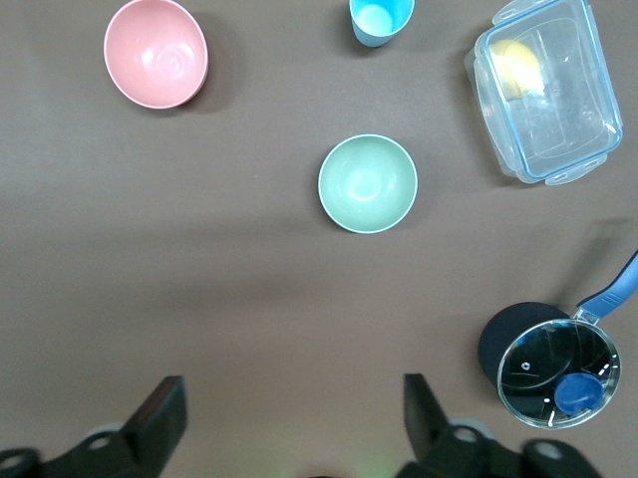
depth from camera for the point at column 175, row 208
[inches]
23.2
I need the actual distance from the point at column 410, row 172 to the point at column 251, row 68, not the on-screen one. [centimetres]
27.0
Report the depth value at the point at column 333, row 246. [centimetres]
59.8
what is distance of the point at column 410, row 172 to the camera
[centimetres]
53.3
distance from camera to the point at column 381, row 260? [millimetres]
602
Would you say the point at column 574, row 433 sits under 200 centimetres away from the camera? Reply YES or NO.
YES
